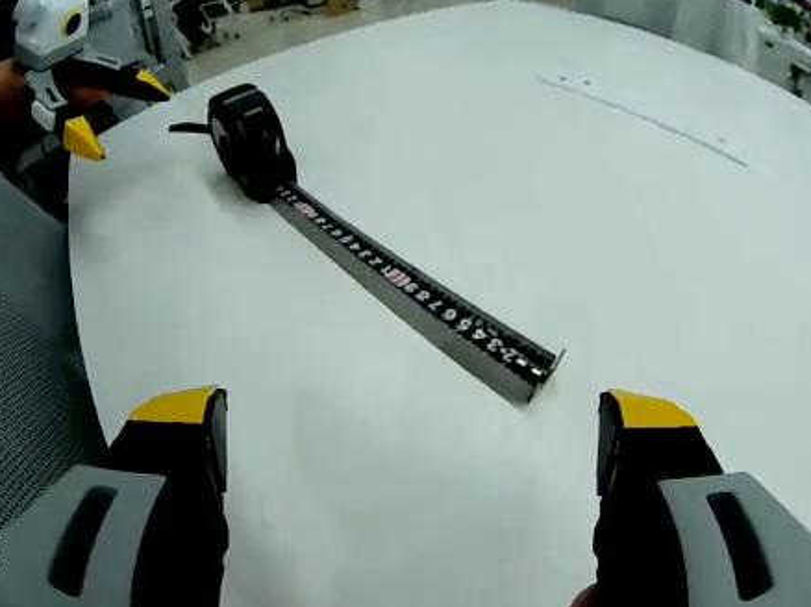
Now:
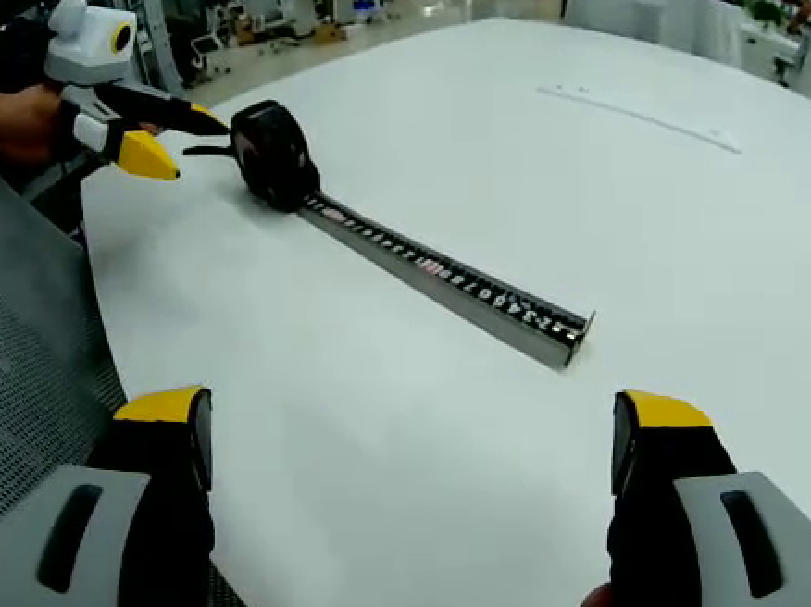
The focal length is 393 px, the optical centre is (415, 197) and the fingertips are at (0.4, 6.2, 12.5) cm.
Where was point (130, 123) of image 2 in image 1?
[74, 109]
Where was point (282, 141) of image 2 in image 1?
[256, 129]
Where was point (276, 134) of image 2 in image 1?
[250, 121]
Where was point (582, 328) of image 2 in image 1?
[550, 364]
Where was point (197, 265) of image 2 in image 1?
[170, 251]
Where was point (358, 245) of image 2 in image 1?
[326, 245]
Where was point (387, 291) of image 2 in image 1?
[353, 298]
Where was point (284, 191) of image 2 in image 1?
[257, 180]
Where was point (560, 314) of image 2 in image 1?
[528, 346]
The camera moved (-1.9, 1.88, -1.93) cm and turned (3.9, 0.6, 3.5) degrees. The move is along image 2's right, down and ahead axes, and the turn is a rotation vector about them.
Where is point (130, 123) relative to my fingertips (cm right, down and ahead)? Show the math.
Match in image 1: (74, 109)
Lens distortion: too large to triangulate
Estimated depth ≈ 22.2 cm
Right of the camera ≈ -20.2 cm
Down from the camera ≈ -5.3 cm
From the fingertips = (right, down, depth) − fingertips = (-20.2, -5.3, 22.2) − (0.4, 6.2, 12.5) = (-20.6, -11.5, 9.7) cm
Between the fingers? no
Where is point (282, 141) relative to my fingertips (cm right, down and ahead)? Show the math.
Match in image 1: (256, 129)
Lens distortion: too large to triangulate
Estimated depth ≈ 30.8 cm
Right of the camera ≈ -11.0 cm
Down from the camera ≈ -4.6 cm
From the fingertips = (right, down, depth) − fingertips = (-11.0, -4.6, 30.8) − (0.4, 6.2, 12.5) = (-11.4, -10.8, 18.3) cm
Between the fingers? no
